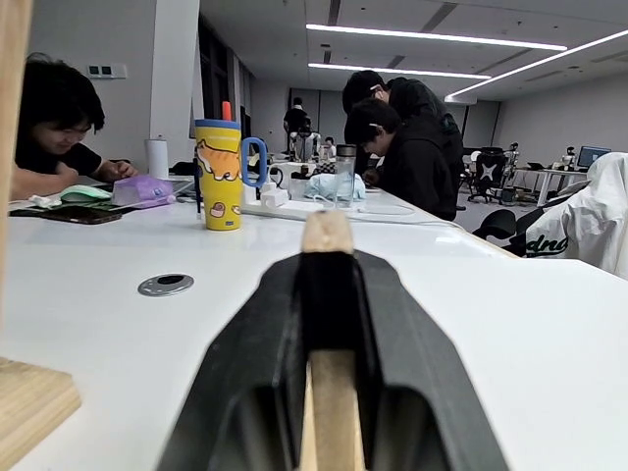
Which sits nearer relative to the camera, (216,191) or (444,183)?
(216,191)

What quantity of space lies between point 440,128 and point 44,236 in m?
1.380

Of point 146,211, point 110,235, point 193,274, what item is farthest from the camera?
point 146,211

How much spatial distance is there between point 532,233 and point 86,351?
1.268 metres

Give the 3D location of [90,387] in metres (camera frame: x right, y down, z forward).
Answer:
(-0.143, 0.086, 0.188)

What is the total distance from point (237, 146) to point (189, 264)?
28.2 cm

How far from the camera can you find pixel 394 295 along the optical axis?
0.069 meters

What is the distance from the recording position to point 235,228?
1.935 ft

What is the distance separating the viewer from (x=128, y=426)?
16.5 centimetres

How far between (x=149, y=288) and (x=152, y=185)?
566mm

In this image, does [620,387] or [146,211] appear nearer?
[620,387]

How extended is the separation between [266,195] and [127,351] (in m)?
0.526

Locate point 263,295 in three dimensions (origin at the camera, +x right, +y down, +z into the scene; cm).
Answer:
(-1.3, 1.1, 7.2)

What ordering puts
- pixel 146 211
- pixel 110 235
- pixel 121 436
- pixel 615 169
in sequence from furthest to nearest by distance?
pixel 615 169 → pixel 146 211 → pixel 110 235 → pixel 121 436

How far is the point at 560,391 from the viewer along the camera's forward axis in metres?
0.208

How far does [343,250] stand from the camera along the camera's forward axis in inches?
2.92

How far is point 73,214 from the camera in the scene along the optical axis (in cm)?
60.1

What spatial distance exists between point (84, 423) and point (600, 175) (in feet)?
4.511

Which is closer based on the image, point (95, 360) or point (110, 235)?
point (95, 360)

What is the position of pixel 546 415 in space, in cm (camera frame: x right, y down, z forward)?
(14.6, 10.4, 18.8)

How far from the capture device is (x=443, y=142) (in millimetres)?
1283

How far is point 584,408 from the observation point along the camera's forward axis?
0.193m

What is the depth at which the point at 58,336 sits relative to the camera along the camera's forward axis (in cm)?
23.8
